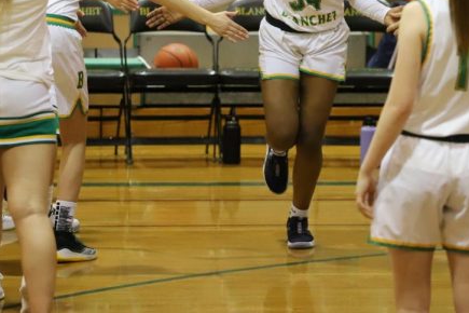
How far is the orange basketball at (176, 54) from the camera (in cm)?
1770.3
